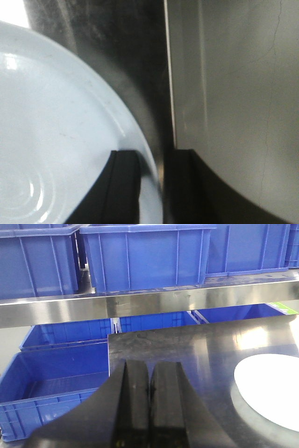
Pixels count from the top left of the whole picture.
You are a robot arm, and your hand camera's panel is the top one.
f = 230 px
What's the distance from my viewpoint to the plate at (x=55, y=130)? 0.118 m
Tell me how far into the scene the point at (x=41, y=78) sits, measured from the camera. 0.114 m
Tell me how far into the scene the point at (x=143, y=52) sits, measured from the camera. 0.121 m
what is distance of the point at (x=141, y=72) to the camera 0.123 m
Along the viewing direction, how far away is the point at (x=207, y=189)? 0.079 m
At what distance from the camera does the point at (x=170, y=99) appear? 0.122 m
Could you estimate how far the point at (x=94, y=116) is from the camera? 0.114 m
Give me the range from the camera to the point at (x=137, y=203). 0.083 m
